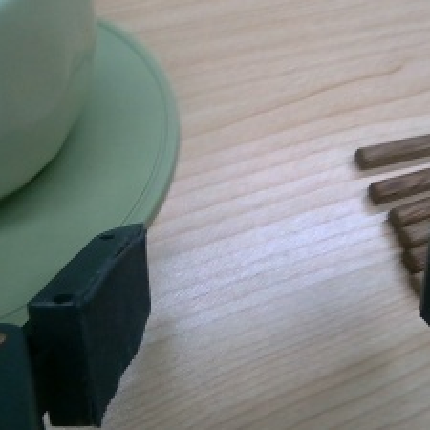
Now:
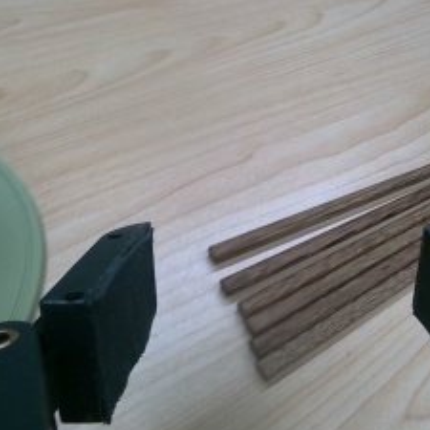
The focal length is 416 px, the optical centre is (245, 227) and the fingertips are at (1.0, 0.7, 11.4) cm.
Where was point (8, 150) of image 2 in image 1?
[143, 34]
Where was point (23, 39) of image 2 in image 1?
out of view
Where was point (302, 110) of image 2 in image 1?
out of view
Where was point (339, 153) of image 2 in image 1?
out of view
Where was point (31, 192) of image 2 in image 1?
[166, 75]
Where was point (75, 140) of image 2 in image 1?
[211, 32]
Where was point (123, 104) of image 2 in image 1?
[260, 3]
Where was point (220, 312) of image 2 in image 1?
[367, 219]
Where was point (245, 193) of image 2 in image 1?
[394, 104]
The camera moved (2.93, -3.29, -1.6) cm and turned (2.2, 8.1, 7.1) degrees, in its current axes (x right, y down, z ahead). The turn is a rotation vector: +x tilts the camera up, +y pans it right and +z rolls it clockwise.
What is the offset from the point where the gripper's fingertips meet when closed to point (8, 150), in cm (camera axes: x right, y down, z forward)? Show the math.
Same point in image 1: (143, 34)
Lens distortion: small
Without the rotation = (143, 34) rotated by (-2.2, -8.1, -7.1) degrees = (57, 62)
Disparity in y = 62 - 150 = -88 px
Pixels from centre = 62 - 227 = -165 px
Depth = (focal length * move down - pixels from centre * move ahead) / disparity = (416 * (-3.29) - (-165) * (-1.6)) / (-88) = (-1368.64 - 264) / (-88) = -1632.64 / (-88) = 18.6 cm
Right of the camera = (x - centre x) * depth / focal length = (8 - 245) * 18.6 / 416 = -10.6 cm
Down from the camera = (y - centre y) * depth / focal length = (150 - 227) * 18.6 / 416 = -3.4 cm
Offset = (right, down, depth) - fingertips = (-10.6, -3.4, 18.6) - (1.0, 0.7, 11.4) = (-11.6, -4.1, 7.2) cm
Between the fingers? no
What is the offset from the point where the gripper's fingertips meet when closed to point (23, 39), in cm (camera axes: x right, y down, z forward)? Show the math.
Same point in image 1: out of view, so can't triangulate
Depth ≈ 23.5 cm
Right of the camera ≈ -12.6 cm
Down from the camera ≈ -10.8 cm
Offset = (right, down, depth) - fingertips = (-12.6, -10.8, 23.5) - (1.0, 0.7, 11.4) = (-13.6, -11.5, 12.1) cm
Between the fingers? no
